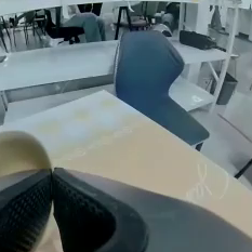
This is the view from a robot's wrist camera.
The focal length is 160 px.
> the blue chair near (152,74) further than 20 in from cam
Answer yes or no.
yes
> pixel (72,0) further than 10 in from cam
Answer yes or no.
yes
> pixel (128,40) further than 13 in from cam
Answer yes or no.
yes
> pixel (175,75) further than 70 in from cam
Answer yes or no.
no
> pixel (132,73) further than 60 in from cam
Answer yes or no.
no
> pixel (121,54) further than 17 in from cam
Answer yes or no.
yes
